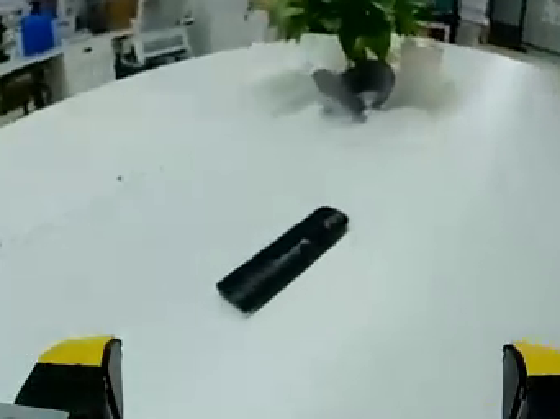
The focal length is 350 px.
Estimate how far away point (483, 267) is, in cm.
30.7
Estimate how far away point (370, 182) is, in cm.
43.6
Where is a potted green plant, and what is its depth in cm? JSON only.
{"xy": [352, 15], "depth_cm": 61.4}
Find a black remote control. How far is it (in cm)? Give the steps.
Position in the image: (282, 257)
Edges: (273, 242), (299, 276)
Apparent size = √((299 - 273)² + (276 - 242)²) = 43 px
Physical size ≈ 4.0 cm
Depth = focal length × physical size / apparent size = 350 × 4.0 / 43 = 32.6 cm
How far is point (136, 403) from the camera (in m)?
0.180
